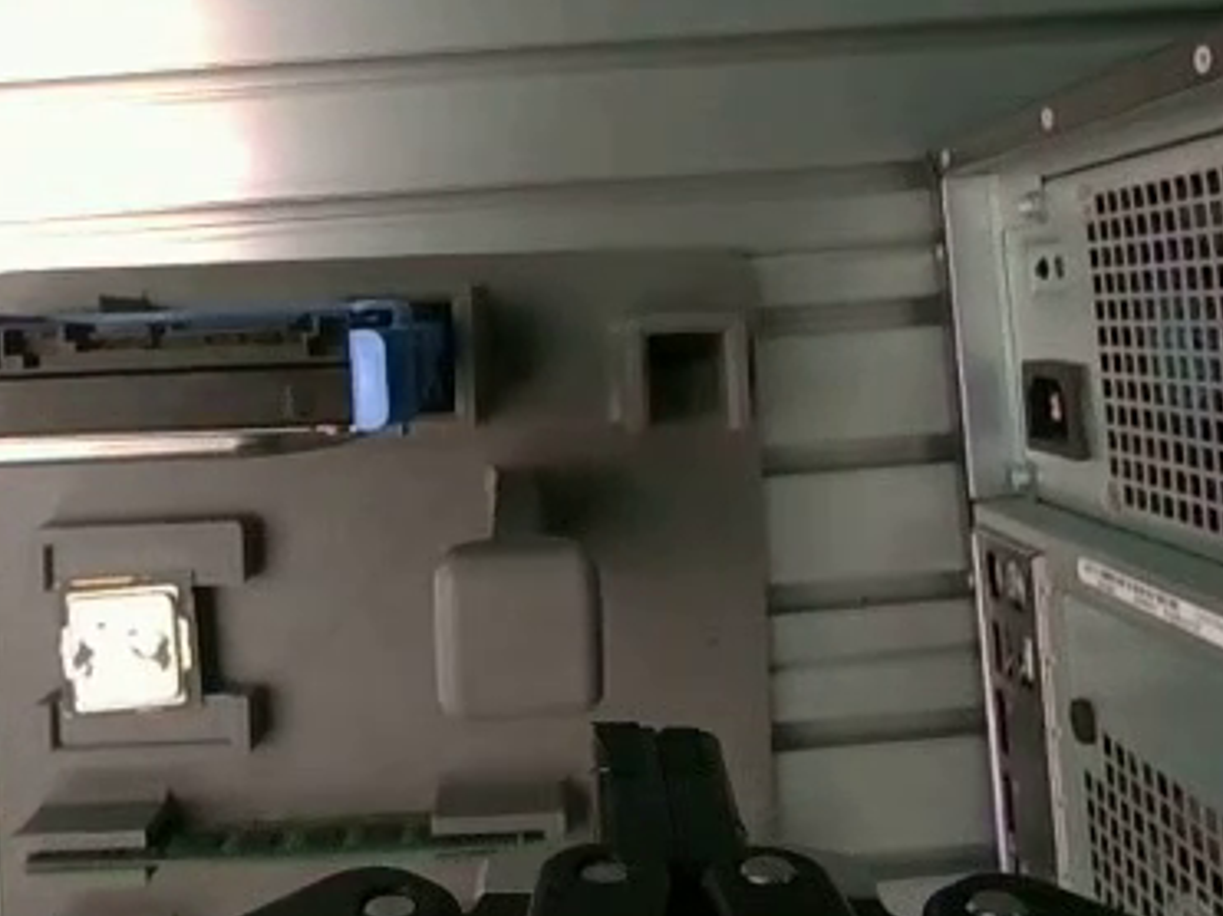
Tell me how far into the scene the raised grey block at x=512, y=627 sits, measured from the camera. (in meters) 0.228 meters
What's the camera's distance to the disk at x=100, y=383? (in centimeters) 21.7 centimeters
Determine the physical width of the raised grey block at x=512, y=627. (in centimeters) 2.9 centimeters
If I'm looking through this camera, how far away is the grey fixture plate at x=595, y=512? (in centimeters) 36.9 centimeters
